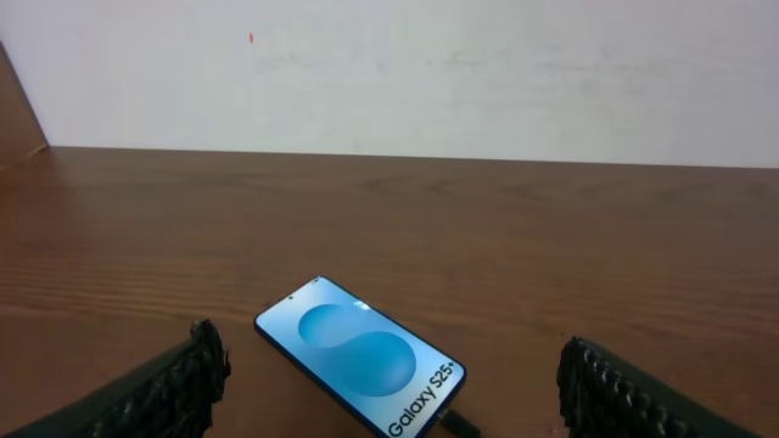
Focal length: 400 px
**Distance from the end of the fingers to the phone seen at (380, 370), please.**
The distance from the fingertips to the phone seen at (380, 370) is 19 cm.

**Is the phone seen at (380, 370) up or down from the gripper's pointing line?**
To aim directly at the phone seen at (380, 370), the end effector must shift, in its own frame, down.

